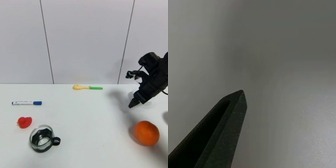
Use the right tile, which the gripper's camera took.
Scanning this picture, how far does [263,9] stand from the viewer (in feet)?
0.532

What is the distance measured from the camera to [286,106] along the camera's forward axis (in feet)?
0.561

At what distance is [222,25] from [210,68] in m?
0.024

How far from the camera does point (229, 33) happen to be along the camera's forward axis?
167mm

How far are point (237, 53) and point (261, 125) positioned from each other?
4.3 centimetres

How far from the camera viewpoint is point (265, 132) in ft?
0.578

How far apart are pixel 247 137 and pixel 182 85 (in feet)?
0.152

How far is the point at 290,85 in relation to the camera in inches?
6.63

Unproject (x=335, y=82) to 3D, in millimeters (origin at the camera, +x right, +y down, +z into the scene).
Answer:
(48, -1, 165)

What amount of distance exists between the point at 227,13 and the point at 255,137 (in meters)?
0.071

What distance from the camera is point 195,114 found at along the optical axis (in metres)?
0.179

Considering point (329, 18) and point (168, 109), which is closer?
point (329, 18)

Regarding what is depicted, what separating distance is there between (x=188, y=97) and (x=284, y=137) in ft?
0.194

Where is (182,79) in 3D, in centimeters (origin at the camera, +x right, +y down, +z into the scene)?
(-3.6, -0.2, 17.5)

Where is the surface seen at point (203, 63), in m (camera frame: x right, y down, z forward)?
(-0.025, -0.011, 0.172)

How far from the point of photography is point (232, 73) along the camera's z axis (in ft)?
0.563

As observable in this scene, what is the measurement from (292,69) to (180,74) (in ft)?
0.201

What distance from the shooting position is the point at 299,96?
0.555ft

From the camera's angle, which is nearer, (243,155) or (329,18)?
(329,18)

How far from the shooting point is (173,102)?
17.9 cm
